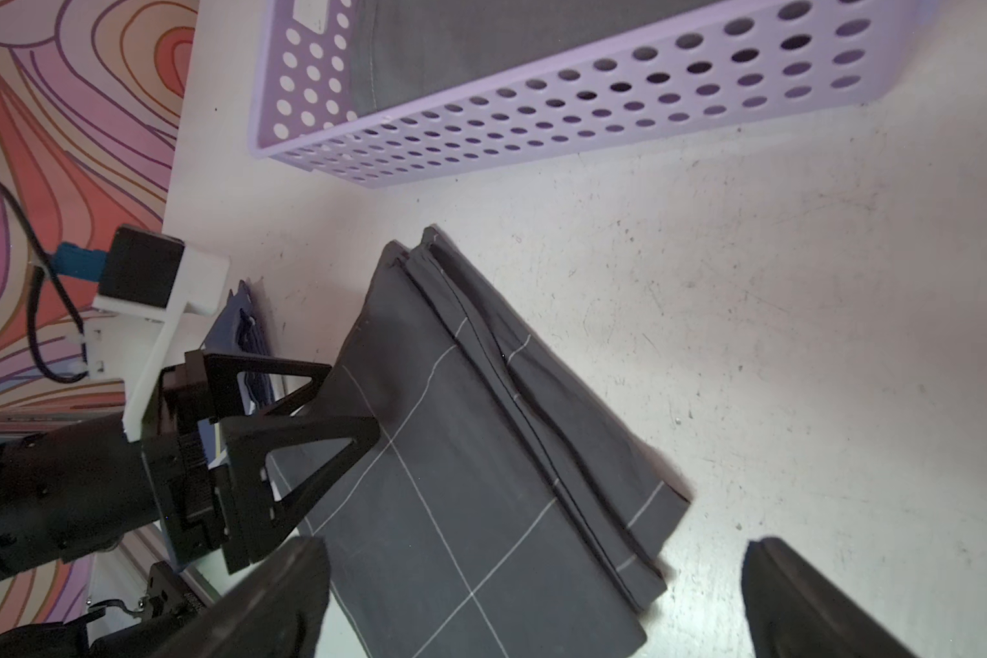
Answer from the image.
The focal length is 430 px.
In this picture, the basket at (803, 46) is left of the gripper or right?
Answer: right
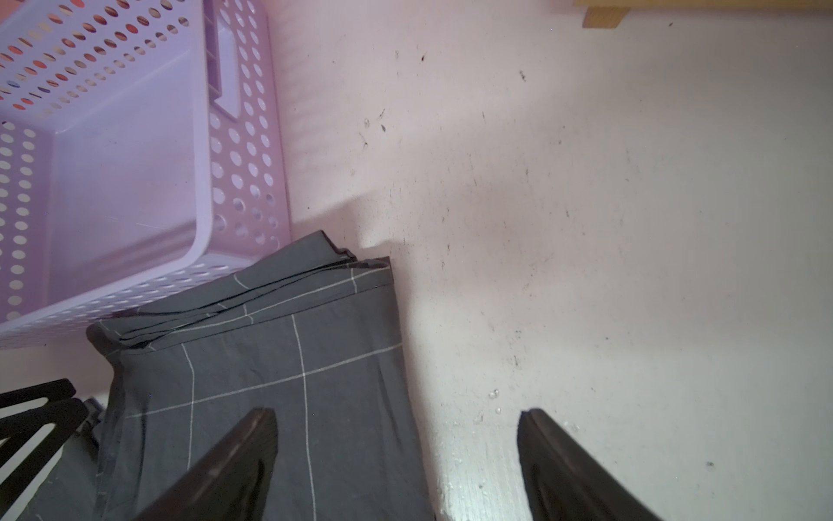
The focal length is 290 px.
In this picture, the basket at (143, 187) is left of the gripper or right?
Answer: left
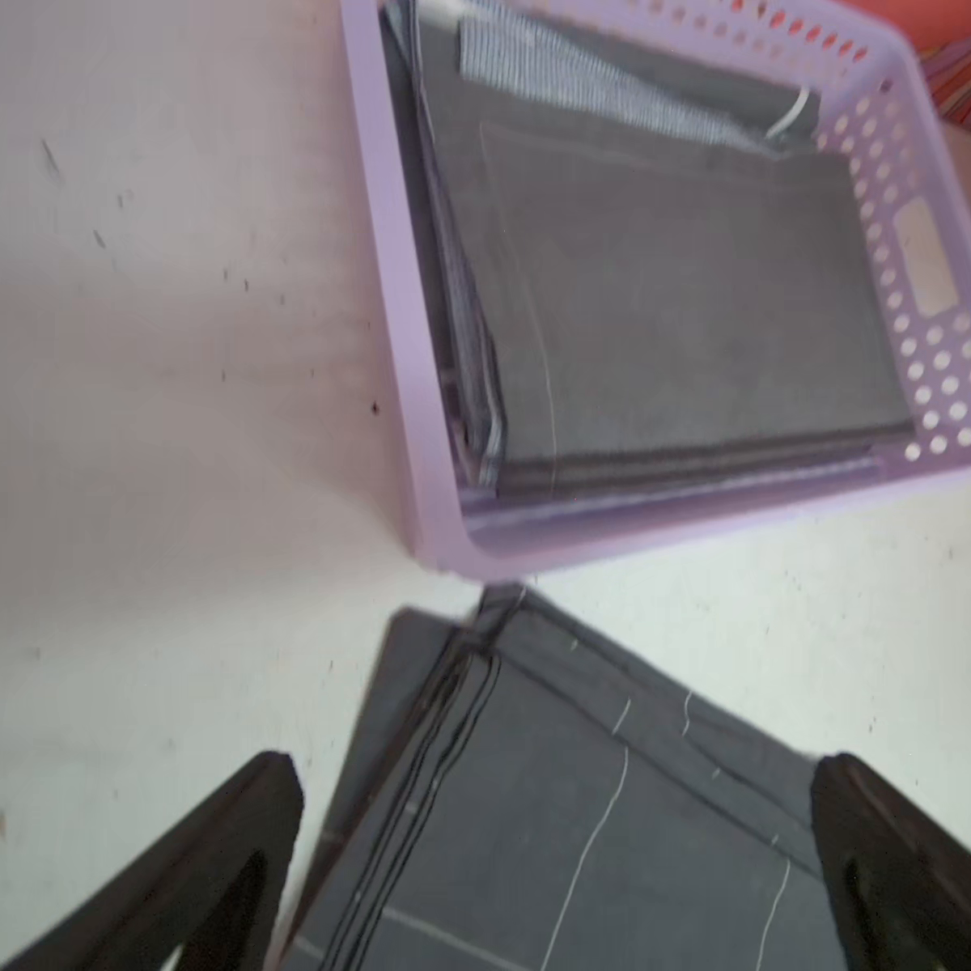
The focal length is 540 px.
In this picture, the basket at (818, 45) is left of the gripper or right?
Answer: right
